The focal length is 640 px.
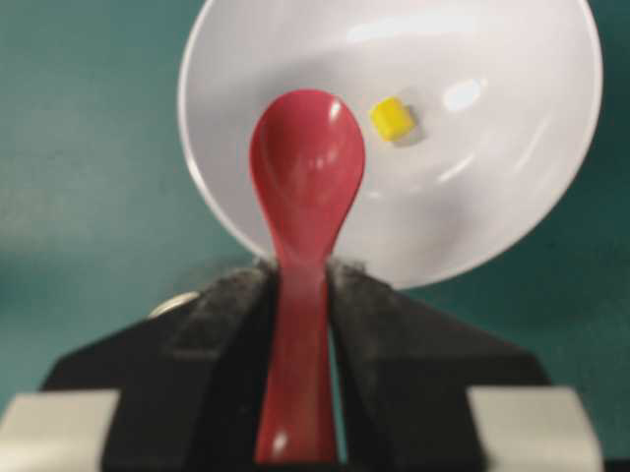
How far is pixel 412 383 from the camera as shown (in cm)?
8.1

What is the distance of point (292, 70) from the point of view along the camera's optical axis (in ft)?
0.907

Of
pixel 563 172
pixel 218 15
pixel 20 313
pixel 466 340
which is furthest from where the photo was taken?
pixel 20 313

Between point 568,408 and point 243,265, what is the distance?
0.230 metres

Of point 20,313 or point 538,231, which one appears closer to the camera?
point 538,231

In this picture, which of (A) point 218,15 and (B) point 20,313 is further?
(B) point 20,313

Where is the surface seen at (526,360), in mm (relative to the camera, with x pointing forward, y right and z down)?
(87, 29, 16)

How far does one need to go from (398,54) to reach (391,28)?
12mm

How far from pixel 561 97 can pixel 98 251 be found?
217 mm

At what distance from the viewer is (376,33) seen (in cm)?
28.0

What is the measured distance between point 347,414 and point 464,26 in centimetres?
19.9

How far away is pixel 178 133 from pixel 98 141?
0.139ft

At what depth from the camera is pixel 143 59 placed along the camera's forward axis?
1.062 ft

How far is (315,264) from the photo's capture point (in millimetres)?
147

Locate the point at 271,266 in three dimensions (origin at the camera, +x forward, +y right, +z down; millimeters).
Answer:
(142, -9, 5)

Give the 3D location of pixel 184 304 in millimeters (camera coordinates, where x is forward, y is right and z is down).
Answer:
(113, -22, 10)

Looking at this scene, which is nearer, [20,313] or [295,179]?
[295,179]

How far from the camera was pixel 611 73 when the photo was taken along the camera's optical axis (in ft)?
0.910

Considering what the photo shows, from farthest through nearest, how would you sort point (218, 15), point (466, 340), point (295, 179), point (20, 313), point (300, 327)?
point (20, 313)
point (218, 15)
point (295, 179)
point (300, 327)
point (466, 340)

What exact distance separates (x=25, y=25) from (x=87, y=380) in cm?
31.9

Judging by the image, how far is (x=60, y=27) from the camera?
337 millimetres

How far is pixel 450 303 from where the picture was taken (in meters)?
0.274

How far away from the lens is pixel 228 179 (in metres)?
0.244
